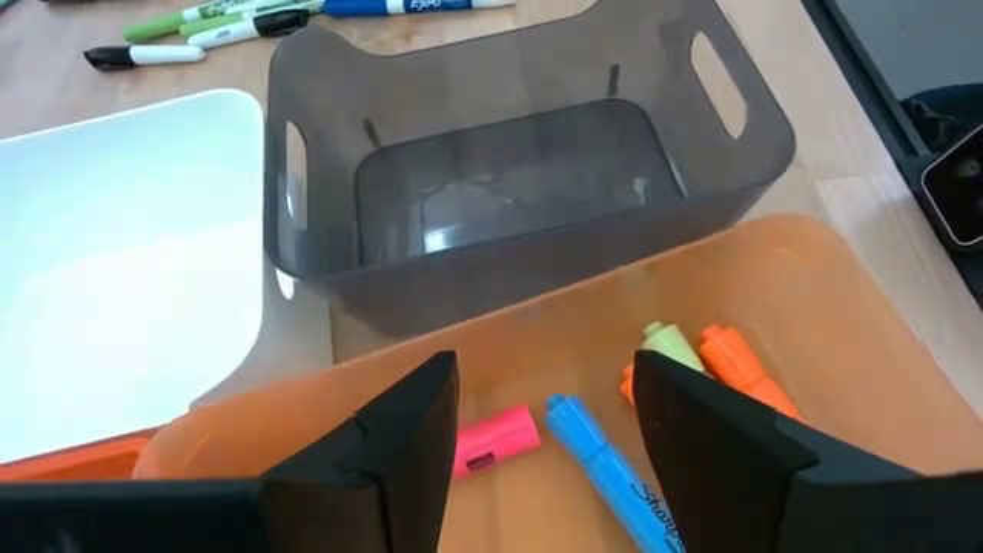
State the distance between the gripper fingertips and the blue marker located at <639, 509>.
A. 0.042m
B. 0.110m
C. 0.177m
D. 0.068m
B. 0.110m
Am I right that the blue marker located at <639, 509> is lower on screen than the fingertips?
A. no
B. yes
B. yes
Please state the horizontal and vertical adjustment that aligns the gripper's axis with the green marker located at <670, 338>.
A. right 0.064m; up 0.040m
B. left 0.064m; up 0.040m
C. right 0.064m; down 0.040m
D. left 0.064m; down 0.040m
C. right 0.064m; down 0.040m
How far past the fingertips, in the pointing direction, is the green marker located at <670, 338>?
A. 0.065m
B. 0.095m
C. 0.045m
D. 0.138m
B. 0.095m
